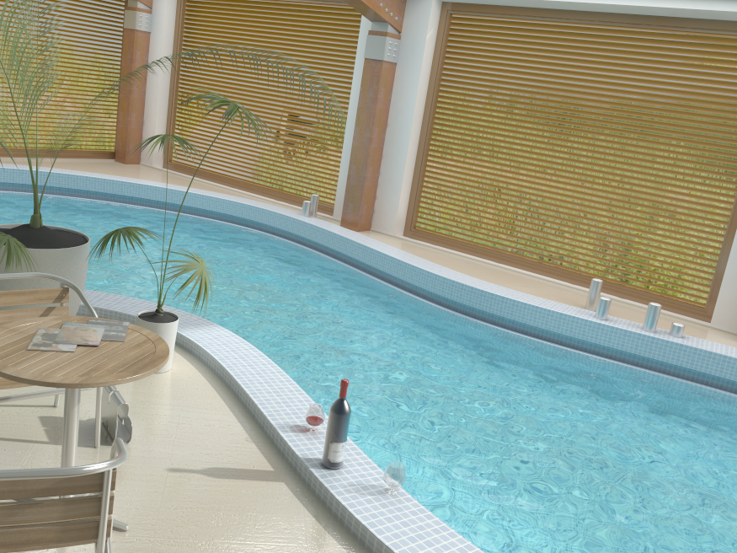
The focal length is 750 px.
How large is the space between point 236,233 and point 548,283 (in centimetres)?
404

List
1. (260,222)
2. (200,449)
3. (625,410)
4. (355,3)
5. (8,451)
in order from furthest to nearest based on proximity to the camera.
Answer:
(260,222) → (355,3) → (625,410) → (200,449) → (8,451)

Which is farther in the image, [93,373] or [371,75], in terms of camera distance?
[371,75]

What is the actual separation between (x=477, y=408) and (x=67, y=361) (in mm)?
3341

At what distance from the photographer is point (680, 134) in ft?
26.7

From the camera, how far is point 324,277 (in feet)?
27.2

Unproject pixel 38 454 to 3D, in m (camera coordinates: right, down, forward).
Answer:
(-1.51, 0.82, 3.39)

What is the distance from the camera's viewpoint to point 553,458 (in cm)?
479

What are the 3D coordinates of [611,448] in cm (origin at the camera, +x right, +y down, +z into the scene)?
(164, 116, 508)

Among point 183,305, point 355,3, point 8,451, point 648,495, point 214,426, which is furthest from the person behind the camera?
point 355,3

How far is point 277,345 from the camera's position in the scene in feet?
19.7

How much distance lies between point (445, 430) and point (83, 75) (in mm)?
14863

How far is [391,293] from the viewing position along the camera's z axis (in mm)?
8080

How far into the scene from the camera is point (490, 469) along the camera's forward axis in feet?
14.8

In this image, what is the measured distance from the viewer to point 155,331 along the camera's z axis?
438 centimetres

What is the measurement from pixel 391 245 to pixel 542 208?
1888mm

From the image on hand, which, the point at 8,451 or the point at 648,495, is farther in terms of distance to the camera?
the point at 648,495

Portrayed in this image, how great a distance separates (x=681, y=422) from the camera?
5737 millimetres

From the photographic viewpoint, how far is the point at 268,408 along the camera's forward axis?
160 inches

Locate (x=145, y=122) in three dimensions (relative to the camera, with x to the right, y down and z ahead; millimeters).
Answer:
(-3787, -2608, 12601)

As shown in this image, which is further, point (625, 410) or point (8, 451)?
point (625, 410)

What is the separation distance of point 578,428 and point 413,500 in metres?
2.33

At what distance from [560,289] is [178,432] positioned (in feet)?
18.3
